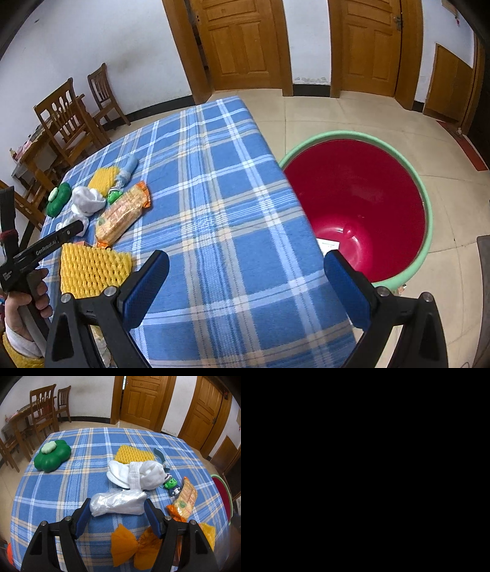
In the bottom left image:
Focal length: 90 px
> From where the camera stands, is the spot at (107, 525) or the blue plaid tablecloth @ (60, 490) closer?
The spot at (107, 525) is the nearer one.
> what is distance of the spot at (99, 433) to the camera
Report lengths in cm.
I'd estimate 25.8 cm.
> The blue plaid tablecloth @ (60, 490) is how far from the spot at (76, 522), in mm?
My estimate is 93 mm.
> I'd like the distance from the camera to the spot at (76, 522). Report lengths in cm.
Around 6.7 cm.
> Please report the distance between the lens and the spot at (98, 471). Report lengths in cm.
That's 16.8 cm.
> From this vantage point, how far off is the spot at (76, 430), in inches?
Close to 10.4 in.
